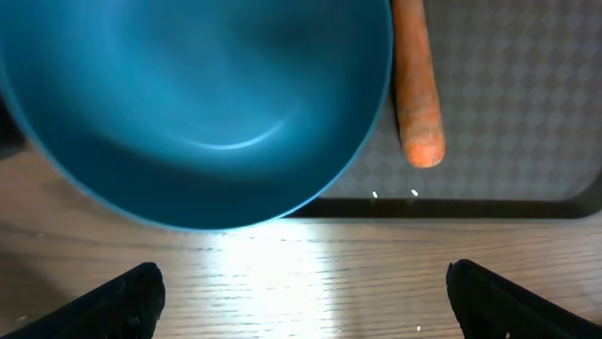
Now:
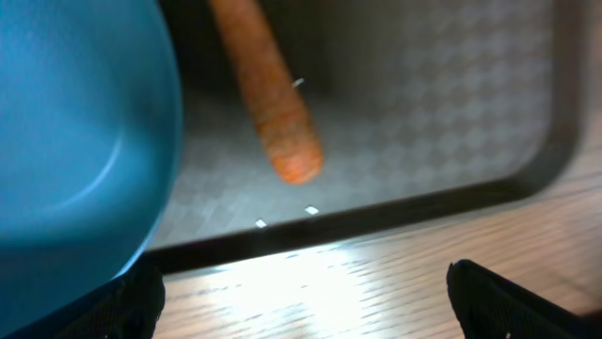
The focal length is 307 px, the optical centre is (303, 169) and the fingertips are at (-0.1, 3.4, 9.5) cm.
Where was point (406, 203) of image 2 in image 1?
[482, 204]
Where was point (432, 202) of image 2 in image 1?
[500, 208]
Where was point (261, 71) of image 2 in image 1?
[424, 79]
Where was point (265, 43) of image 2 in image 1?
[429, 61]
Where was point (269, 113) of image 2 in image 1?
[421, 111]
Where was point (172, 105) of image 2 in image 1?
[377, 97]
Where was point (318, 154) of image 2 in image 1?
[444, 149]
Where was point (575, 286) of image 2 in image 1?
[592, 301]
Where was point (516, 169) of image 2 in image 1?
[570, 197]
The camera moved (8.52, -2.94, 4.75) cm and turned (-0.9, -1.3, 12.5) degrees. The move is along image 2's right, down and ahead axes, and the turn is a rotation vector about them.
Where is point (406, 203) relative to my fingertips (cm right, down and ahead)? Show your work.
In image 1: (482, 204)
Lens distortion: small
Corrected for the turn = (482, 204) rotated by (0.9, 1.3, -12.5) degrees = (494, 159)
Disparity in x = 494 - 406 = 88 px
Pixels from centre = 494 - 303 = 191 px
Depth = (focal length × move right - pixels from centre × move ahead) / disparity = (307 × 8.52 - 191 × 4.75) / 88 = (2615.64 - 907.25) / 88 = 1708.39 / 88 = 19.4 cm
Right of the camera = (x - centre x) × depth / focal length = (406 - 303) × 19.4 / 307 = 6.5 cm
Down from the camera = (y - centre y) × depth / focal length = (203 - 169) × 19.4 / 307 = 2.1 cm
From the fingertips = (right, down, depth) - fingertips = (6.5, 2.1, 19.4) - (-0.1, 3.4, 9.5) = (6.6, -1.3, 9.9) cm
Between the fingers? no
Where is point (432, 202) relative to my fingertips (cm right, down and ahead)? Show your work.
In image 1: (500, 208)
Lens distortion: small
Corrected for the turn = (500, 208) rotated by (0.9, 1.3, -12.5) degrees = (513, 159)
Disparity in x = 513 - 432 = 81 px
Pixels from centre = 513 - 303 = 210 px
Depth = (focal length × move right - pixels from centre × move ahead) / disparity = (307 × 8.52 - 210 × 4.75) / 81 = (2615.64 - 997.5) / 81 = 1618.14 / 81 = 20.0 cm
Right of the camera = (x - centre x) × depth / focal length = (432 - 303) × 20.0 / 307 = 8.4 cm
Down from the camera = (y - centre y) × depth / focal length = (202 - 169) × 20.0 / 307 = 2.1 cm
From the fingertips = (right, down, depth) - fingertips = (8.4, 2.1, 20.0) - (-0.1, 3.4, 9.5) = (8.5, -1.3, 10.5) cm
Between the fingers? no
